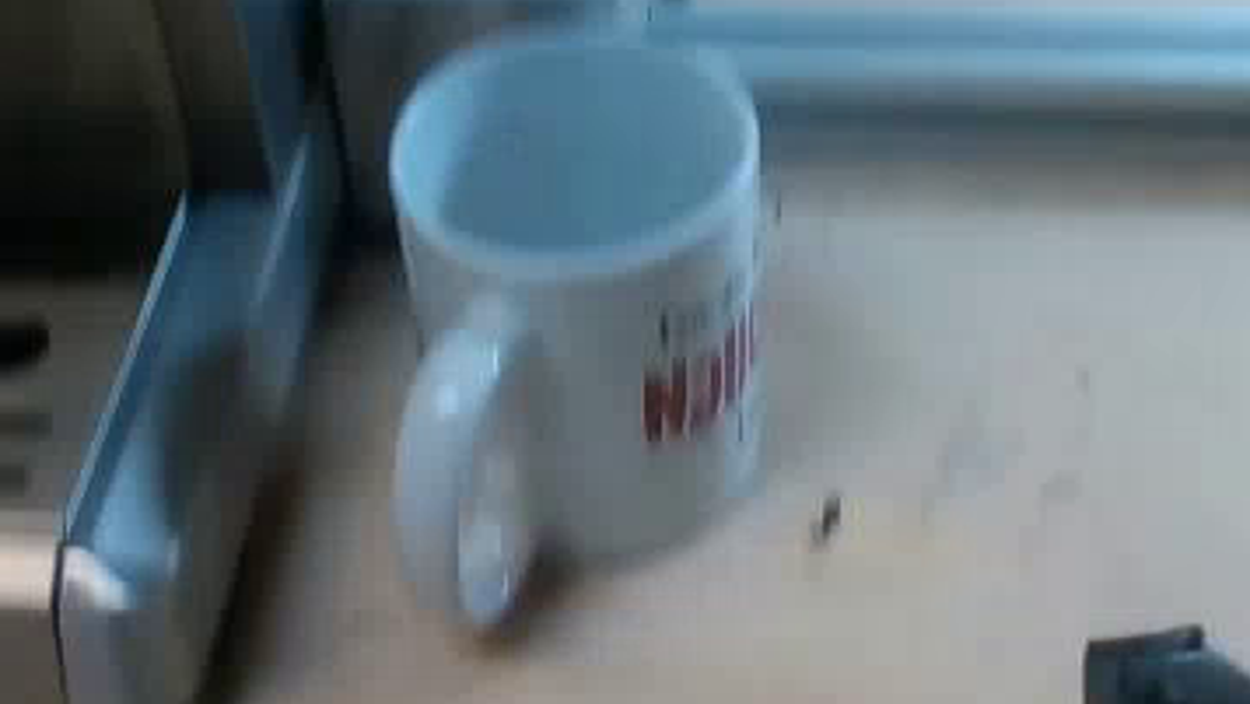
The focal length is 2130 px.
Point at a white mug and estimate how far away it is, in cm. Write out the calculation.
Location: (579, 173)
Edges: (574, 40), (580, 561)
Apparent size = sqrt((580 - 574)^2 + (561 - 40)^2) = 521 px
Actual size ≈ 12.2 cm
Distance from the camera = focal length * actual size / apparent size = 2130 * 12.2 / 521 = 49.9 cm
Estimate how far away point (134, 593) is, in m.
0.450
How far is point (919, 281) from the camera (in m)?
0.567
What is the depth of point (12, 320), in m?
0.503
